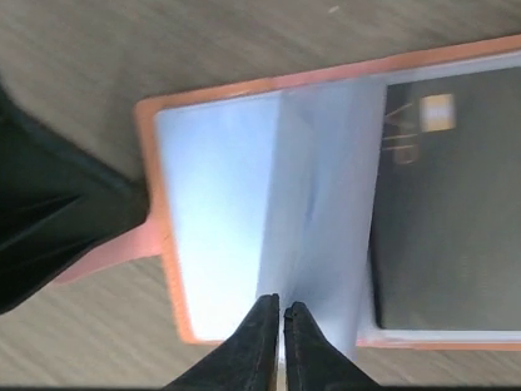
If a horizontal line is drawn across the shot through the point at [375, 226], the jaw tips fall below it.
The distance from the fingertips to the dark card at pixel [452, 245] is 7 cm.
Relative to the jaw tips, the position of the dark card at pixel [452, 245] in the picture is higher.
